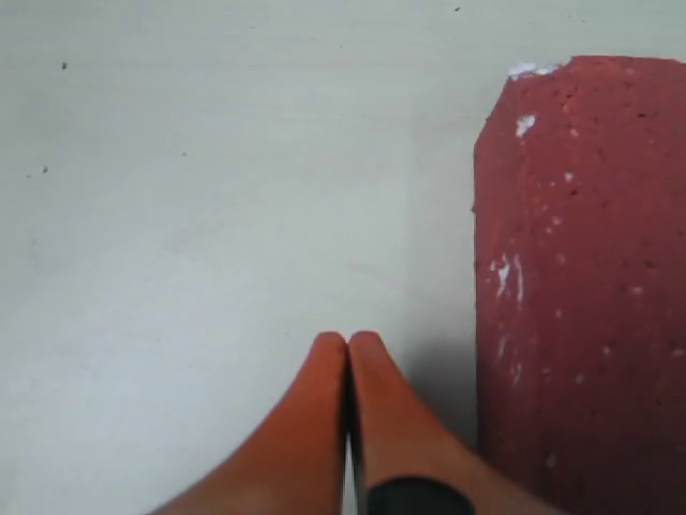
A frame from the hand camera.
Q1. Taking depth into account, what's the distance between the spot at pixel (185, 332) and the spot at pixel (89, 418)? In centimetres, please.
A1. 3.5 centimetres.

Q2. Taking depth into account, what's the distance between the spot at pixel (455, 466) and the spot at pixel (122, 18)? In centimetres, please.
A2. 19.1 centimetres.

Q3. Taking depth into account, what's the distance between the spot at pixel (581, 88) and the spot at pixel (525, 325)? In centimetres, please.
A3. 5.7 centimetres.

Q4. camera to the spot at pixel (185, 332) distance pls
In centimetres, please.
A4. 16.1 centimetres.

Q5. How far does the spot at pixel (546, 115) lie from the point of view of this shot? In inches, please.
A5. 4.9 inches.

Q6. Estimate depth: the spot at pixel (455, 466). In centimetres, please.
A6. 6.8 centimetres.

